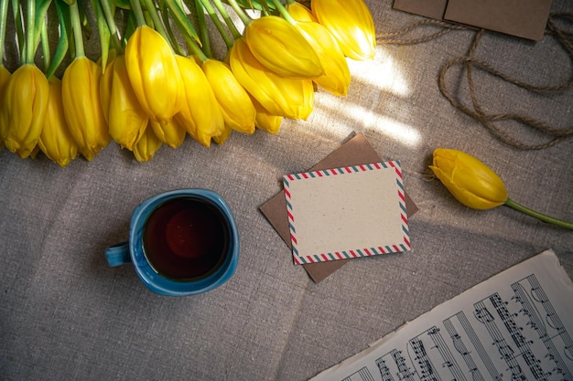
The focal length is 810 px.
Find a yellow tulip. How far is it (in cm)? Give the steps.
Position in the image: (84, 106)
Endpoints: (78, 58), (92, 158)
Span in the image = sqrt((92 - 78)**2 + (158 - 58)**2) = 101 px
True span ~ 7.7 cm
Distance = focal length * true span / span in the image = 810 * 7.7 / 101 = 61.8 cm
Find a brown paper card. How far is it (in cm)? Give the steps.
Position in the image: (330, 161)
Endpoints: (290, 247), (369, 142)
Span in the image = sqrt((369 - 290)**2 + (247 - 142)**2) = 131 px
True span ~ 11.3 cm
Distance = focal length * true span / span in the image = 810 * 11.3 / 131 = 69.9 cm
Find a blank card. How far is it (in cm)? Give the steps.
Position in the image: (347, 212)
Endpoints: (288, 220), (405, 205)
Span in the image = sqrt((405 - 288)**2 + (220 - 205)**2) = 118 px
True span ~ 10.1 cm
Distance = focal length * true span / span in the image = 810 * 10.1 / 118 = 69.3 cm
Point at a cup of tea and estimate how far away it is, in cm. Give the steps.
Position in the image: (180, 242)
Endpoints: (105, 257), (237, 232)
Span in the image = sqrt((237 - 105)**2 + (257 - 232)**2) = 134 px
True span ~ 10.9 cm
Distance = focal length * true span / span in the image = 810 * 10.9 / 134 = 65.9 cm
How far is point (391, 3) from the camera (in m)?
0.707
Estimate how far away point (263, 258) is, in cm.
69.6
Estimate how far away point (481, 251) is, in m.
0.705
